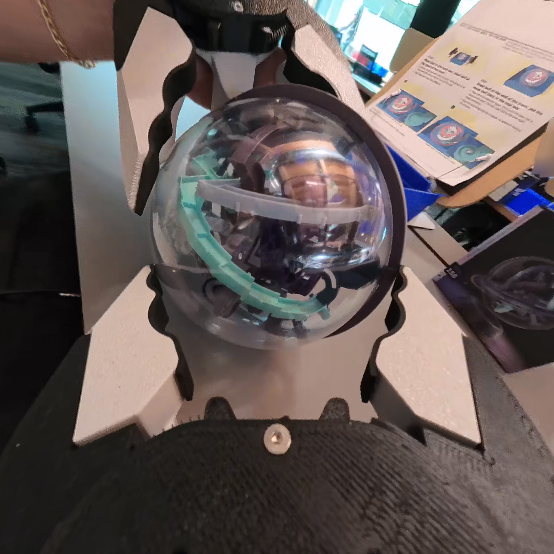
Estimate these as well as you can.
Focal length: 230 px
[request] Can you tell me whether pixel 144,78 or pixel 379,37 is closer to the camera?
[reply] pixel 144,78
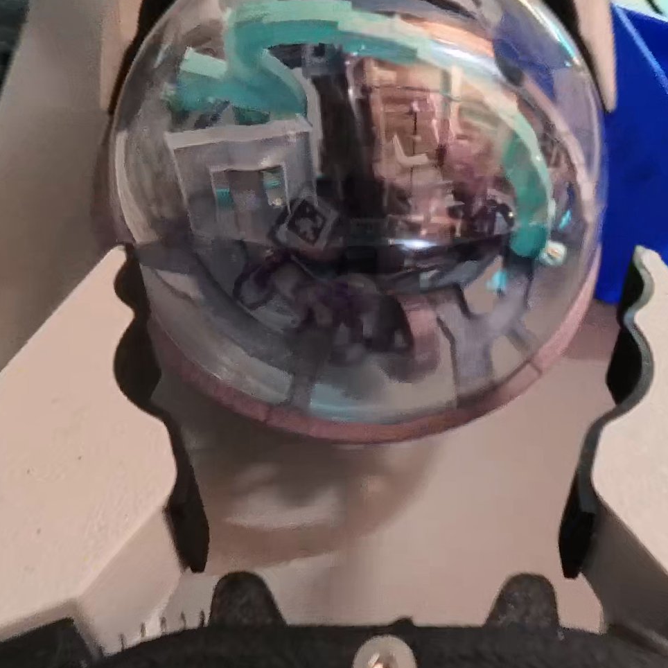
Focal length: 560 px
[request] Can you tell me whether pixel 427,2 or pixel 47,521 is closer to the camera?
[reply] pixel 47,521
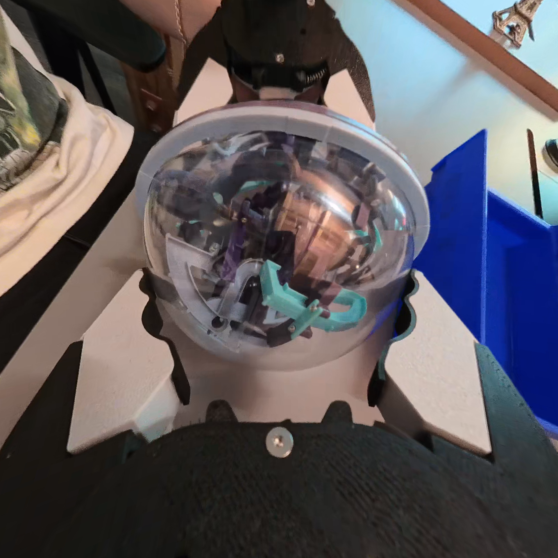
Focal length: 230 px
[request] Can you tell me whether pixel 280,201 or pixel 438,205 is closer to the camera?
[reply] pixel 280,201
